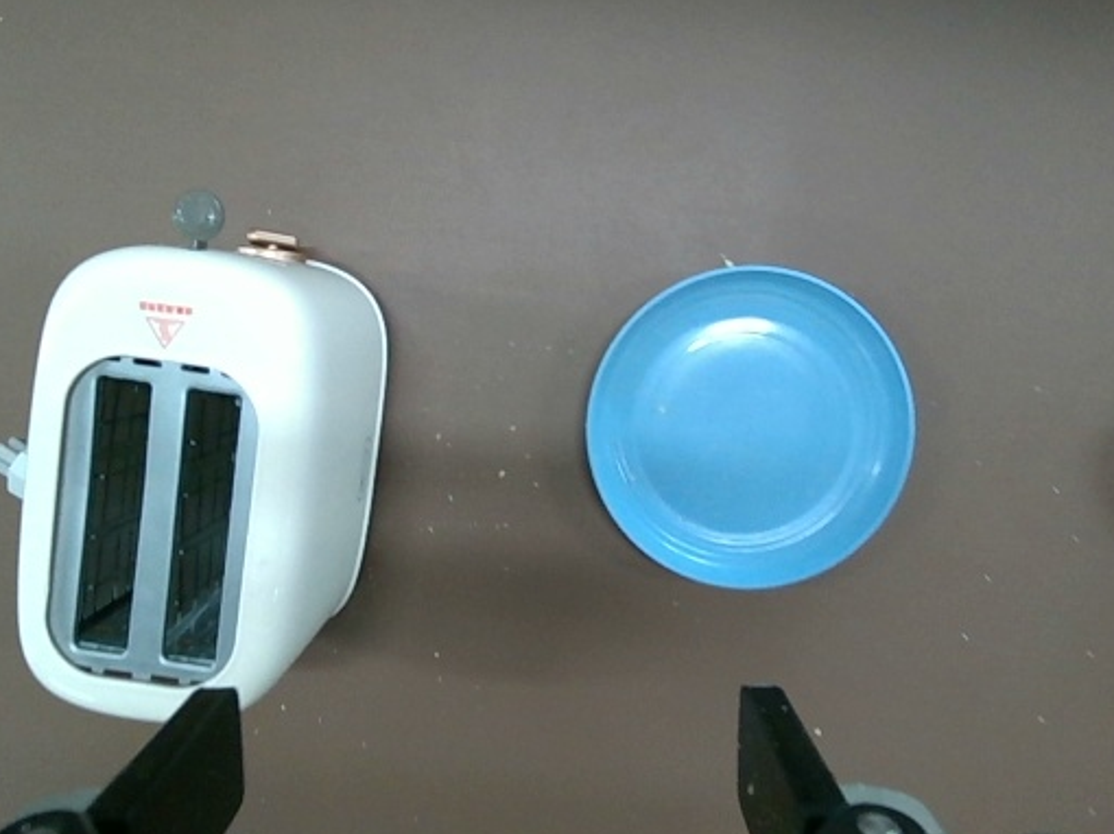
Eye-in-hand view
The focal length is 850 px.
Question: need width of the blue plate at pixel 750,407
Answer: 0.198 meters

